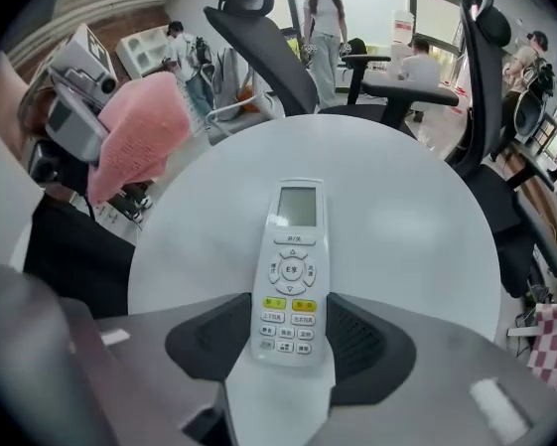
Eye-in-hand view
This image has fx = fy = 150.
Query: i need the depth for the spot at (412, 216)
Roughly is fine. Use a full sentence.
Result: The spot at (412, 216) has a depth from the camera of 13cm.
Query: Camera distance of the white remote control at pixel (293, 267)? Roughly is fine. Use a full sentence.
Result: The camera sees the white remote control at pixel (293, 267) at a depth of 10cm.
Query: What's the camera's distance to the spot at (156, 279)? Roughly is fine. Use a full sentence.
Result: From where the picture was taken, the spot at (156, 279) is about 16cm away.
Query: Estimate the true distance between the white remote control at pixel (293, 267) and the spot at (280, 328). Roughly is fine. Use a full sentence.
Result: The distance separating the white remote control at pixel (293, 267) and the spot at (280, 328) is roughly 4cm.
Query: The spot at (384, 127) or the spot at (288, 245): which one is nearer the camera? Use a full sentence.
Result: Weighing the spot at (384, 127) against the spot at (288, 245) for camera distance, the nearer is the spot at (288, 245).
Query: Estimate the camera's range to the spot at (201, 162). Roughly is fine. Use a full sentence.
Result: In this image, the depth of the spot at (201, 162) is roughly 25cm.
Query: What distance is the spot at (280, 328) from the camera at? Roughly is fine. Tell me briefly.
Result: The spot at (280, 328) sits 8cm from the camera.
